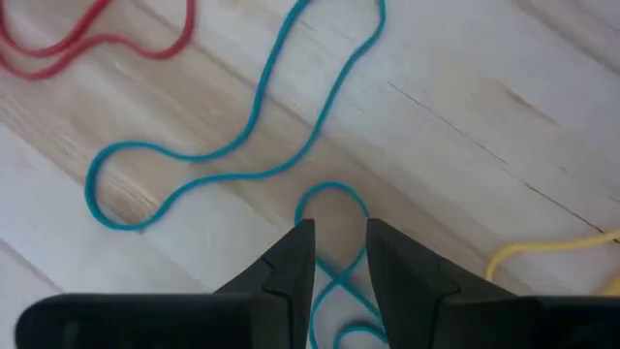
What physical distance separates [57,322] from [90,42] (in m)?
0.137

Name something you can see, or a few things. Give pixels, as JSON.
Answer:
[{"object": "blue band", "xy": [331, 184]}]

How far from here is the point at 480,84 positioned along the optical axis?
115 millimetres

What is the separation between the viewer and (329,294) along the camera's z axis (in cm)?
12.6

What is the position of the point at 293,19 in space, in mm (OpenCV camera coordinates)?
(-7, -61, 121)

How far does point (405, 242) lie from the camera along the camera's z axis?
0.282 feet

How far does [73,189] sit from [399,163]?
140 mm

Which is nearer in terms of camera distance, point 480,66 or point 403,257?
point 403,257

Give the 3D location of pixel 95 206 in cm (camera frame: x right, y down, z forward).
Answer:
(-9.4, 1.3, 13.5)

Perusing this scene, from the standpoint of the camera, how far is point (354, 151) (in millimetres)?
122

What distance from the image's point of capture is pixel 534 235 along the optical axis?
0.379ft

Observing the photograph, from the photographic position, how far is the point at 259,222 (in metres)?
0.128

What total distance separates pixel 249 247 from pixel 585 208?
0.127 meters

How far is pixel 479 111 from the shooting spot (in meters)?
0.115

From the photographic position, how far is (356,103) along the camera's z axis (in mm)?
120

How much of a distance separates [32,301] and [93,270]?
0.035 m

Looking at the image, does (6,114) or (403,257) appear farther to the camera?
(6,114)
